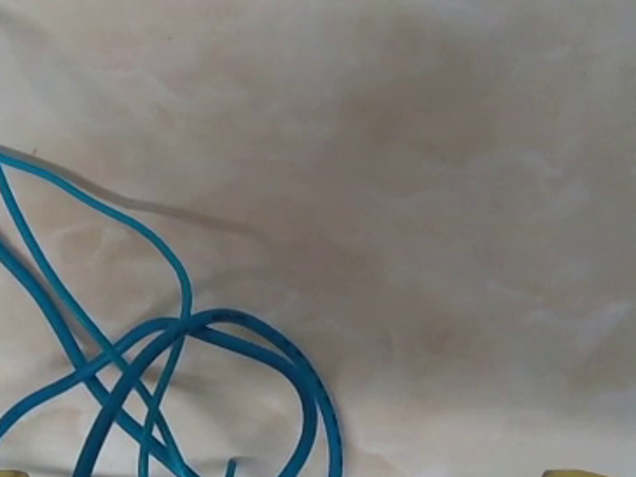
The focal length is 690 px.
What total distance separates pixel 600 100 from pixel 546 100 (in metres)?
0.011

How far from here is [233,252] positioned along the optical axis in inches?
5.88

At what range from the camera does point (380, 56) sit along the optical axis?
150 millimetres

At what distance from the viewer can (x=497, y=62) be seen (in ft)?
0.488

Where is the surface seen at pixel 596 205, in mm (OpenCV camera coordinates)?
(59, -7, 148)

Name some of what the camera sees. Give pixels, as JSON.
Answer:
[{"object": "blue cables", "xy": [98, 378]}]

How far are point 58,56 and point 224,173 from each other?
0.152ft

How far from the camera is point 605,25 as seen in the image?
149 millimetres

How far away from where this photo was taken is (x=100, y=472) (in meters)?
0.149

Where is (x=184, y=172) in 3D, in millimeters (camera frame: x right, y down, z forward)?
(-29, -15, 150)

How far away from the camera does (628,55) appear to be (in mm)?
148

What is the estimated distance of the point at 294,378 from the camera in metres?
0.148

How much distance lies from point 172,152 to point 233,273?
0.030 metres

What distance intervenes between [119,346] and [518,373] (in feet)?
0.282

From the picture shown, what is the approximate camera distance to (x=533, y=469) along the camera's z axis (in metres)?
0.147
